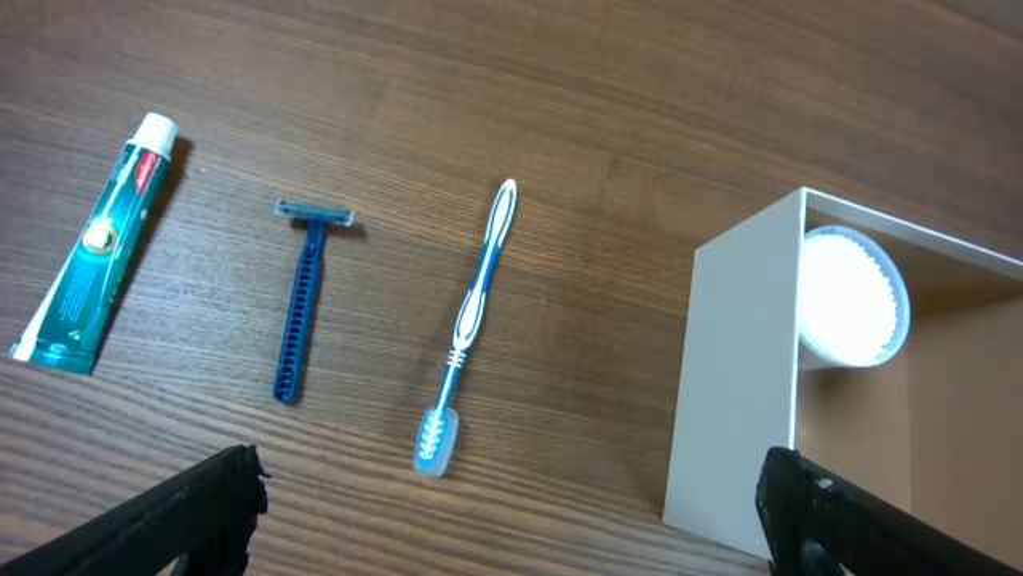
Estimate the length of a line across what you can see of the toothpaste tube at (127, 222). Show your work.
True size ≈ 13.6 cm
Edge pixels: (48, 365), (175, 137)
Size in the image = √((175 − 48)² + (365 − 137)²) = 261 px
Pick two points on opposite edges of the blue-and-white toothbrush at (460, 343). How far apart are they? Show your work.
True size ≈ 18.2 cm
Edge pixels: (427, 475), (501, 184)
Size in the image = √((501 − 427)² + (475 − 184)²) = 300 px
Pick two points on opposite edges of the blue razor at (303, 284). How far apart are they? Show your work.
True size ≈ 11.0 cm
Edge pixels: (286, 402), (315, 206)
Size in the image = √((315 − 286)² + (402 − 206)²) = 198 px
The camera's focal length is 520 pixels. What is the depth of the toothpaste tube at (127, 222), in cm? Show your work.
Depth = focal length × true size ÷ size in the image = 520 × 13.6 ÷ 261 = 27.1 cm
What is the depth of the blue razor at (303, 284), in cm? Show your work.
Depth = focal length × true size ÷ size in the image = 520 × 11.0 ÷ 198 = 28.9 cm
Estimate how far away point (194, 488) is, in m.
0.076
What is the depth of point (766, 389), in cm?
25.2
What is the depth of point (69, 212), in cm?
28.3
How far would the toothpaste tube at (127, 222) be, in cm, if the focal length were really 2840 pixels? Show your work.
Depth = focal length × true size ÷ size in the image = 2840 × 13.6 ÷ 261 = 148.0 cm
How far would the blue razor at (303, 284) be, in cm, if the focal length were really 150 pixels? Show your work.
Depth = focal length × true size ÷ size in the image = 150 × 11.0 ÷ 198 = 8.3 cm
